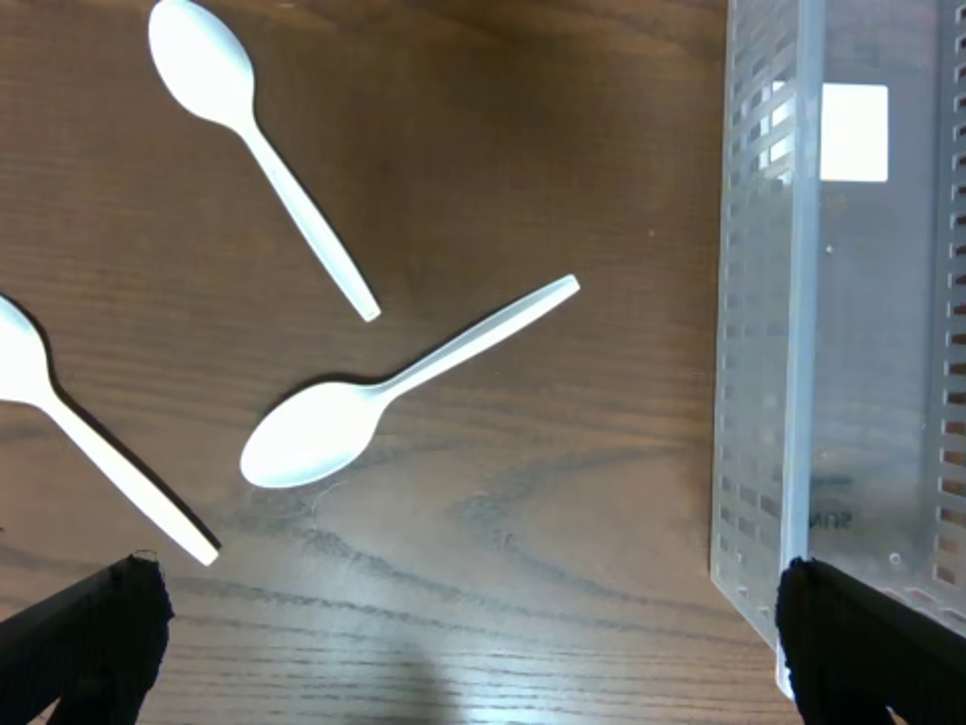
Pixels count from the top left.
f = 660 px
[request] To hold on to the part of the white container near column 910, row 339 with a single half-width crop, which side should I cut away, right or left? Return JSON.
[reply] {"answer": "left"}
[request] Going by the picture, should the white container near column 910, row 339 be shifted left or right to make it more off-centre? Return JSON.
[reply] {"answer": "right"}
